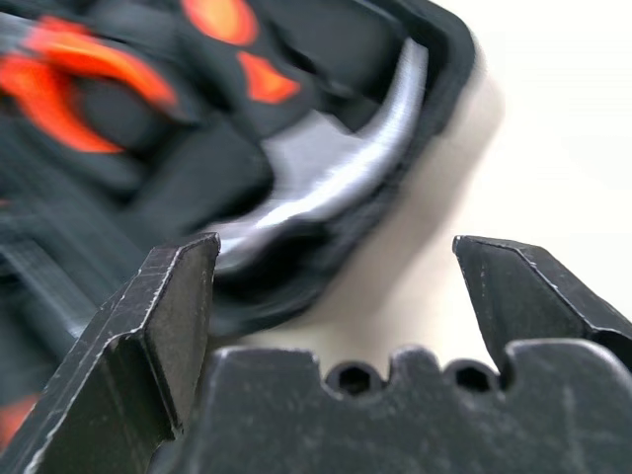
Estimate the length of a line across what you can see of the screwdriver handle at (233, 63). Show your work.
True span ~ 3.4 cm
Edge pixels: (210, 81), (272, 35)
Apparent span = sqrt((272 - 210)**2 + (81 - 35)**2) = 77 px
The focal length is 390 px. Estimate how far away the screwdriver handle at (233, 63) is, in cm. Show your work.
Depth = focal length * true span / apparent span = 390 * 3.4 / 77 = 17.2 cm
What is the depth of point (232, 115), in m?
0.162
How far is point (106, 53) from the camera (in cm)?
16.3
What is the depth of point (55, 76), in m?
0.168
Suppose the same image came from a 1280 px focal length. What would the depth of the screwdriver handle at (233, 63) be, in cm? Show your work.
Depth = focal length * true span / apparent span = 1280 * 3.4 / 77 = 56.5 cm
